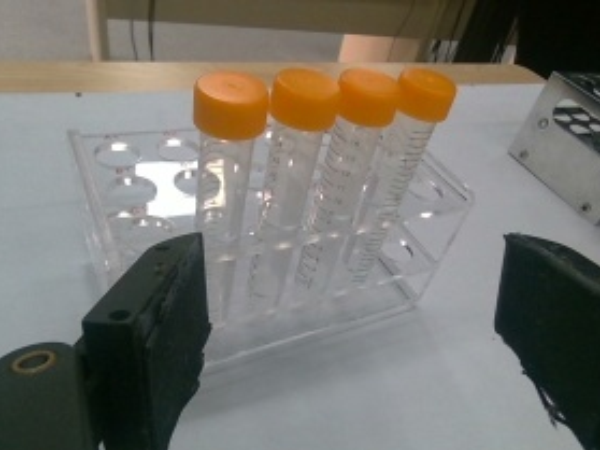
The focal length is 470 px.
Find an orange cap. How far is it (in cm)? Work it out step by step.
Location: (231, 91)
Opposite edges: (194, 105), (267, 105)
Apparent size = 267 - 194 = 73 px
Real size ≈ 2.0 cm
Distance = focal length · real size / apparent size = 470 · 2.0 / 73 = 12.9 cm
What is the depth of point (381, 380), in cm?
21.4
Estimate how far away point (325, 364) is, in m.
0.21
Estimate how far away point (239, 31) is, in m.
2.38
